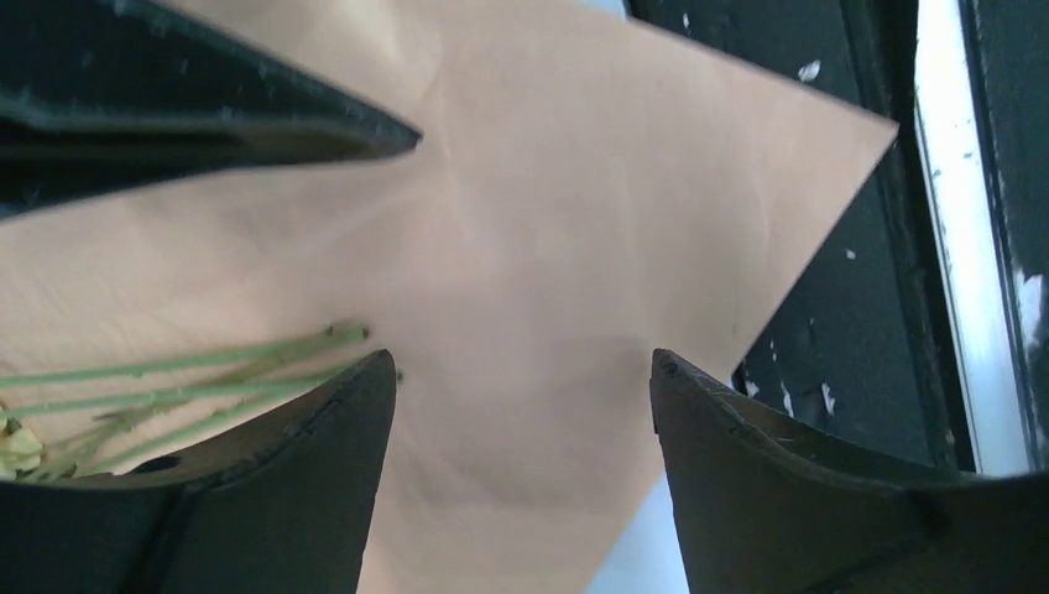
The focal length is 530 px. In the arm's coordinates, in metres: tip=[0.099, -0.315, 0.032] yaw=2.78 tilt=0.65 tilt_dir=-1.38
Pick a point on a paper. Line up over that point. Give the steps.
Paper: pixel (595, 228)
Going straight down, the gripper lands at: (548, 333)
Offset right in the picture ≈ 0.014 m
Offset up in the picture ≈ 0.035 m
Picture right, in the arm's axes = (cos(yaw), sin(yaw)) = (cos(2.78), sin(2.78)) = (-0.935, 0.354)
Picture up, in the arm's axes = (-sin(yaw), cos(yaw)) = (-0.354, -0.935)
Move = offset right · picture right + offset up · picture up = 0.014 · (-0.935, 0.354) + 0.035 · (-0.354, -0.935) = (-0.025, -0.028) m
Target = tip + move = (0.099, -0.315) + (-0.025, -0.028) = (0.074, -0.343) m
Length of the move = √((-0.025)² + (-0.028)²) = 0.038 m
Lined up before the move (within 0.02 m)? 0.038 ≥ 0.02, so no
